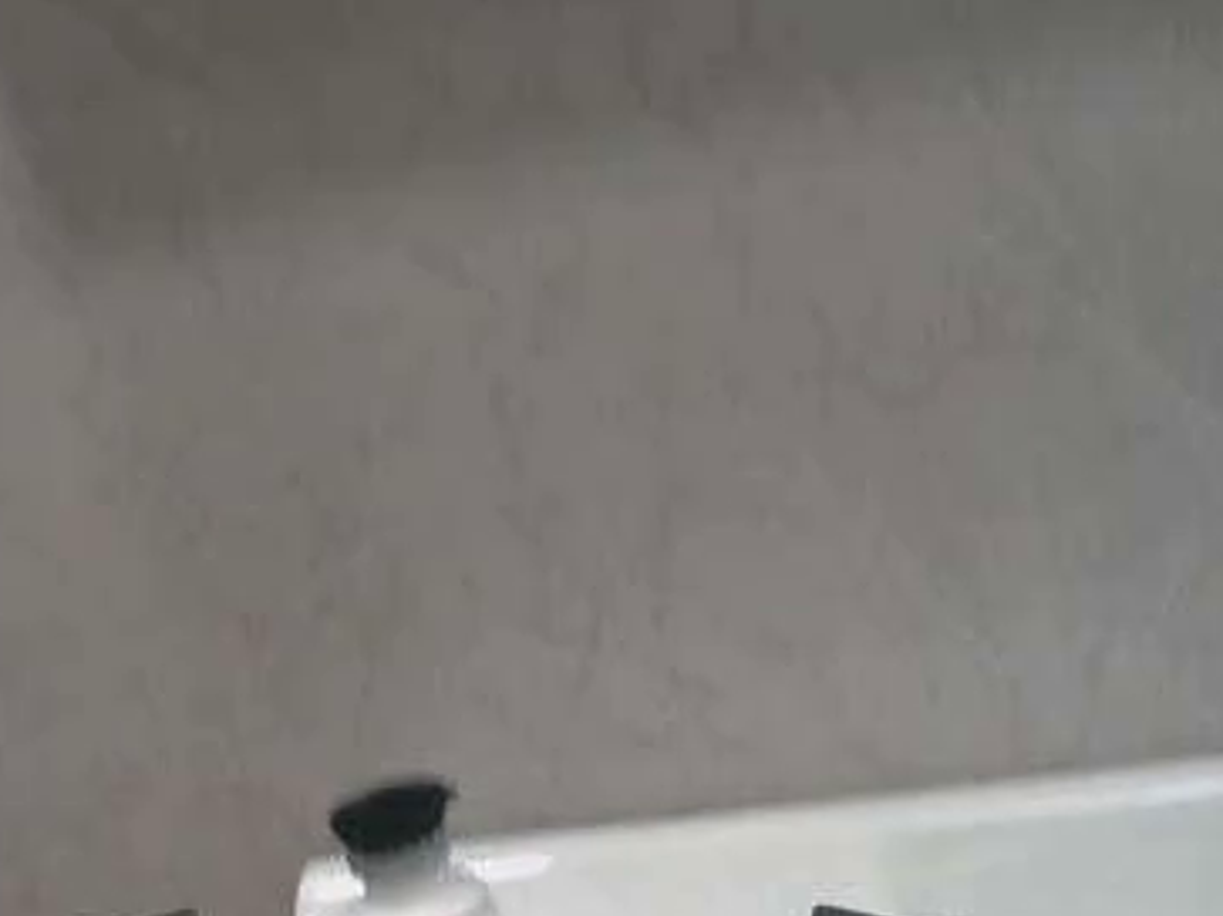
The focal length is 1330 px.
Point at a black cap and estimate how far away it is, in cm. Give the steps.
Position in the image: (392, 813)
Edge pixels: (334, 837), (449, 799)
Size in pixels = sqrt((449 - 334)**2 + (837 - 799)**2) = 121 px
Real size ~ 3.0 cm
Distance = focal length * real size / size in pixels = 1330 * 3.0 / 121 = 33.0 cm
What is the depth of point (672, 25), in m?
0.423
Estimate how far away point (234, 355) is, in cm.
46.9
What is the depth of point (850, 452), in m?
0.445
